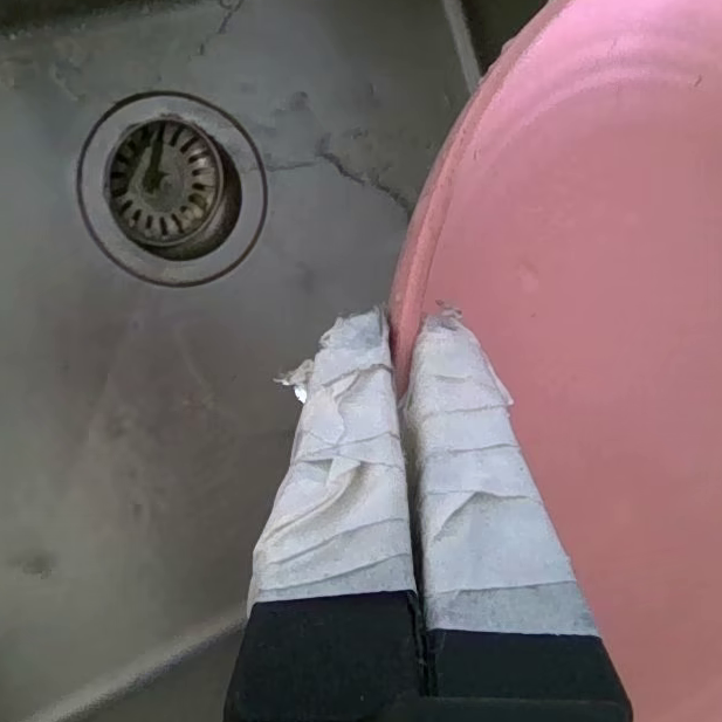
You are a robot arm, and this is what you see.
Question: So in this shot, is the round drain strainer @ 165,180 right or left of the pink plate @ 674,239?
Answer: left

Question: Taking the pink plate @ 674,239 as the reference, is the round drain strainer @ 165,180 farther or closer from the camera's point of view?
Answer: farther

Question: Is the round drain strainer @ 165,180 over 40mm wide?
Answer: yes

